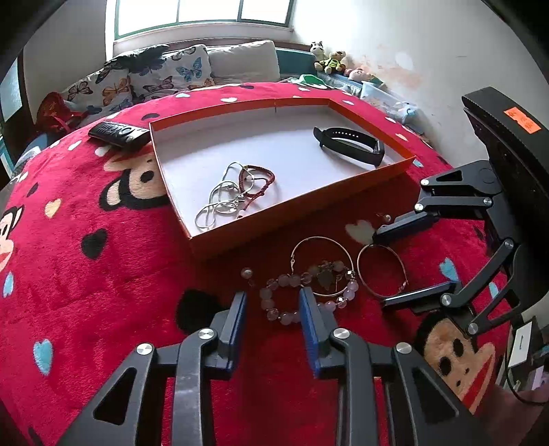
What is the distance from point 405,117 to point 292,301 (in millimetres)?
1705

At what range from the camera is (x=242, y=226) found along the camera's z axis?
132 mm

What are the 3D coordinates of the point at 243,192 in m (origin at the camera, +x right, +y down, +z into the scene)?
(-0.027, -0.039, 0.176)

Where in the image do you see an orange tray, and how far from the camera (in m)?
[302, 209], 0.161 m

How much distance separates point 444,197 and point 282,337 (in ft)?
0.526

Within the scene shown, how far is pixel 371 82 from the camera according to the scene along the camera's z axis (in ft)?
4.283

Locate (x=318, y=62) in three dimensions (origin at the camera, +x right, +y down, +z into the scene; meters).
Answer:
(0.436, -1.748, 1.526)

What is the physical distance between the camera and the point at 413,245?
17.8 cm

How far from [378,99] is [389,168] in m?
1.586

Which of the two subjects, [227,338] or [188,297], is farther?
[188,297]

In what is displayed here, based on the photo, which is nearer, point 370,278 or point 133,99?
point 370,278

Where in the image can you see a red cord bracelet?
(257,178)

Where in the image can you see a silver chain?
(220, 202)

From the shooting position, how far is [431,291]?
0.346 ft

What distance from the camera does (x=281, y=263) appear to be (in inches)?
5.84

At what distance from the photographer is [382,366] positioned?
0.204 feet

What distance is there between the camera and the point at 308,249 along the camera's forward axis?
0.518 ft

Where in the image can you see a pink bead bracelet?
[285, 298]

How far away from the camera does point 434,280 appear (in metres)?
0.156

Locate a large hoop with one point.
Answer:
(323, 268)

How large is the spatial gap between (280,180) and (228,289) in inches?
4.50

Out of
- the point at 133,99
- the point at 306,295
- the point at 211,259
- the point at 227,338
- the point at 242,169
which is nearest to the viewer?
the point at 227,338

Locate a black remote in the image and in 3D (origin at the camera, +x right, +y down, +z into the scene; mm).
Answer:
(118, 132), at (-215, -146, 204)
